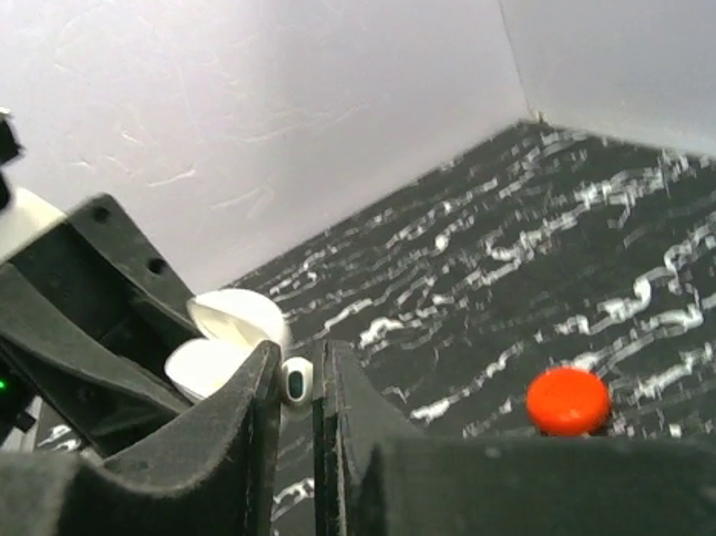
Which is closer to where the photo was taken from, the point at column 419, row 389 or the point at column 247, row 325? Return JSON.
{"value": "point at column 247, row 325"}

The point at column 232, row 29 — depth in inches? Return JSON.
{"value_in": 27.2}

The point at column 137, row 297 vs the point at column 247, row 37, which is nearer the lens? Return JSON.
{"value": "point at column 137, row 297"}

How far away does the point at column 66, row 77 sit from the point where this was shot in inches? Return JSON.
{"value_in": 25.4}

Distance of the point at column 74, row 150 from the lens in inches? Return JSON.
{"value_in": 26.4}

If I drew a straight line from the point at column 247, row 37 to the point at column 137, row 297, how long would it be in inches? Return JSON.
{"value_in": 20.8}

